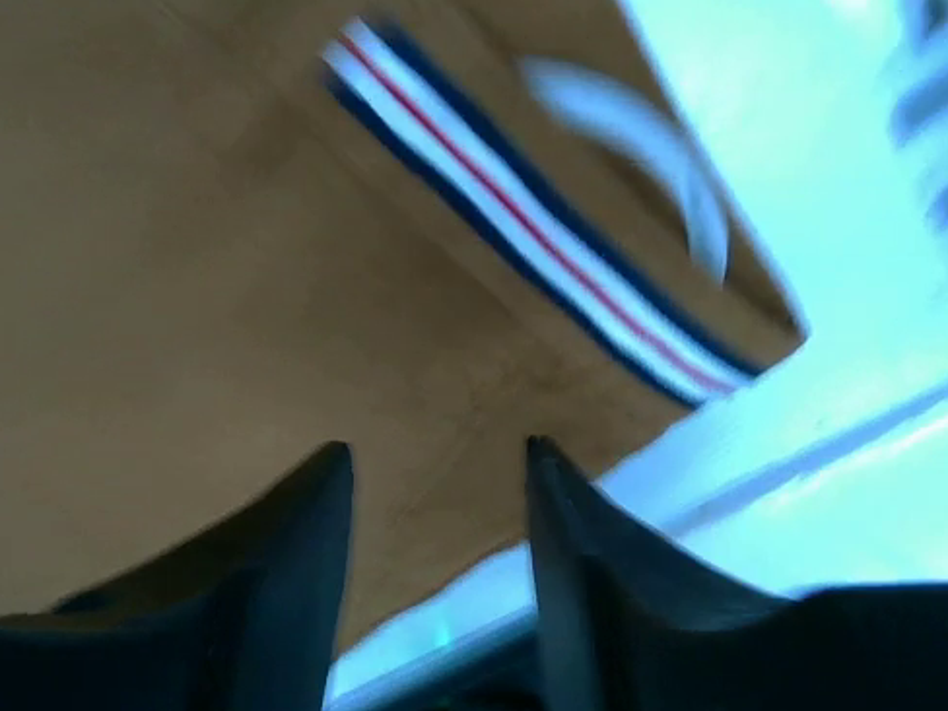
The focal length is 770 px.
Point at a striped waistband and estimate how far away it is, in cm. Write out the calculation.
Position in the image: (521, 214)
Edge pixels: (501, 254), (557, 194)
Size in the image = √((557 - 501)² + (254 - 194)²) = 82 px
Real size ≈ 1.9 cm
Distance = focal length × real size / size in the image = 770 × 1.9 / 82 = 17.8 cm
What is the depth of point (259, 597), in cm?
8.0
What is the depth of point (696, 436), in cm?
21.6
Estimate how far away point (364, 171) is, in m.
0.168
